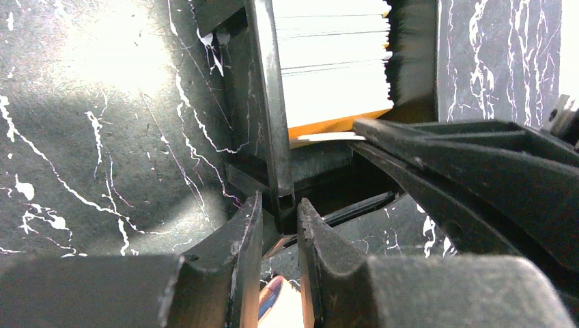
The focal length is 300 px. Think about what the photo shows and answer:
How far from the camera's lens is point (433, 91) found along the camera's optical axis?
7.14 inches

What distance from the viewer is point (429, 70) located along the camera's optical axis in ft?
0.591

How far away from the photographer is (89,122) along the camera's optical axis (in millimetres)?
153

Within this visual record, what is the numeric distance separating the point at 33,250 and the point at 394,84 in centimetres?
22.8

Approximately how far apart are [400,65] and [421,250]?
0.802 ft

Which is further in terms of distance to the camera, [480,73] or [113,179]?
[480,73]

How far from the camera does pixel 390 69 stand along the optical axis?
0.193m

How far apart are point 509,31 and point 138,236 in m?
0.470

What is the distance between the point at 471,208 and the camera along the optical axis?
109 mm

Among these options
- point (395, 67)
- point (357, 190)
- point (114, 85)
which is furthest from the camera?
point (357, 190)

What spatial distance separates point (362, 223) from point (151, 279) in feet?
0.869

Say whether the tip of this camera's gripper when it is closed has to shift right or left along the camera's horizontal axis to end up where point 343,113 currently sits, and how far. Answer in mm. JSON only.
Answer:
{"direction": "right", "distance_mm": 37}

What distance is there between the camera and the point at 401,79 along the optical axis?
19.1cm

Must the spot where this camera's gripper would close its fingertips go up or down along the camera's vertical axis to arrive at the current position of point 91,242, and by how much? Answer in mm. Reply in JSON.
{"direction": "down", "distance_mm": 25}

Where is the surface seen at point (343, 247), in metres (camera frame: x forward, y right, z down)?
(0.084, 0.017, 0.023)

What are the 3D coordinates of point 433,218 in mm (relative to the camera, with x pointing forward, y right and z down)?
(127, 64, 22)

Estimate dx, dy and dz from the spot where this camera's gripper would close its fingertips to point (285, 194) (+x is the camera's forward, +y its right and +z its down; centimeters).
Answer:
(-1.8, 0.3, -0.6)

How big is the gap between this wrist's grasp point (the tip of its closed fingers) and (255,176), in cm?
2.0

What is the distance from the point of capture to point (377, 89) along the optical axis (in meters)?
0.182

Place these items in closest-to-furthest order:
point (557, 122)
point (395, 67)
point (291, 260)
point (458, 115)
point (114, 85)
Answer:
point (557, 122), point (114, 85), point (395, 67), point (291, 260), point (458, 115)

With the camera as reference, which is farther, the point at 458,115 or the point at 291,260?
the point at 458,115

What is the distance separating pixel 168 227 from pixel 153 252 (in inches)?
0.70

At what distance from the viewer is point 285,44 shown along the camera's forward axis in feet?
0.476

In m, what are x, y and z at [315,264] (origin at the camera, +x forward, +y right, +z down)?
(0.089, 0.009, 0.029)

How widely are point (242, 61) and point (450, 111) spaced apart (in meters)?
0.271

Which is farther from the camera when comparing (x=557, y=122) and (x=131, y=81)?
(x=131, y=81)

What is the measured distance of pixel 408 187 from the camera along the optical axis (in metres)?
0.138
